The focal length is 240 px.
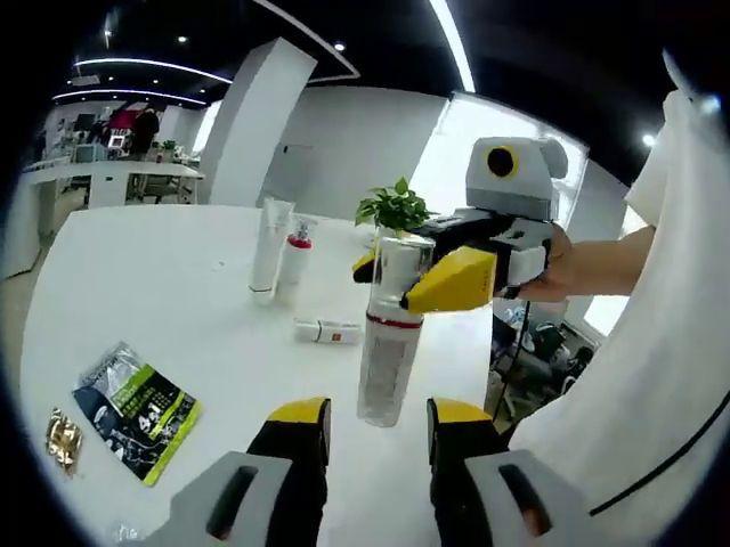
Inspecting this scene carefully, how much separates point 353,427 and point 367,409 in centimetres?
15.3

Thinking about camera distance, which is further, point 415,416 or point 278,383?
point 415,416

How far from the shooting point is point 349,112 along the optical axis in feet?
8.475

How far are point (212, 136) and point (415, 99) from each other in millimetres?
2459

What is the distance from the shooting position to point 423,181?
243.1 centimetres

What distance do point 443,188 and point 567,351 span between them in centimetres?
198.1

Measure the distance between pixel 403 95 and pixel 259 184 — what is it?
2109 mm

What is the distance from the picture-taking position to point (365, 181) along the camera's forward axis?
266.3 centimetres

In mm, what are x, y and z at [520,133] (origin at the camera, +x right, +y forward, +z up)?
(1590, 1876, 1712)

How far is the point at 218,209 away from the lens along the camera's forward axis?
817 millimetres

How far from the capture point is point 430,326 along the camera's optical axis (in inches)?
23.82

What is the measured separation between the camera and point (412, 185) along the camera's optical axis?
248.6 centimetres

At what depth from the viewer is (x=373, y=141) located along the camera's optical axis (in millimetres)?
2537

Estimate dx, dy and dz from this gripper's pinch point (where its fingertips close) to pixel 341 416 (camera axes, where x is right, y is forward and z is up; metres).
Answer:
(-0.039, 0.135, -0.102)

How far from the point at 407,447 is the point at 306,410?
0.735 feet

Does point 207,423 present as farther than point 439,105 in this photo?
No

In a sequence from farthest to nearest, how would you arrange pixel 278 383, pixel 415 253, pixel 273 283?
pixel 273 283, pixel 278 383, pixel 415 253

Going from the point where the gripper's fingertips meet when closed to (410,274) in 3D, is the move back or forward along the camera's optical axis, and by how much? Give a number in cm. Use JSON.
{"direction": "back", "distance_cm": 1.9}

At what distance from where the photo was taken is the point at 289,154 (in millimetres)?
2998

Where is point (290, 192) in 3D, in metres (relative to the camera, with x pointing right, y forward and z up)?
(-1.222, 3.089, 1.393)

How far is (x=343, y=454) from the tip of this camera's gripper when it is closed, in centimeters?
15.5

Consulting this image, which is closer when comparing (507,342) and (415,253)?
(415,253)

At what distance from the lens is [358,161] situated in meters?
2.650

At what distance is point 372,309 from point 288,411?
6.0 cm

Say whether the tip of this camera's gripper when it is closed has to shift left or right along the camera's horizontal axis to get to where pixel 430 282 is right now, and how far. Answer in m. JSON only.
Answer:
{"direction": "right", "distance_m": 0.025}

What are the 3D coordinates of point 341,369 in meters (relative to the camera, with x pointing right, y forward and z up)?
(-0.050, 0.339, -0.118)

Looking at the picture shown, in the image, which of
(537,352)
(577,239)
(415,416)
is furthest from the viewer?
(577,239)
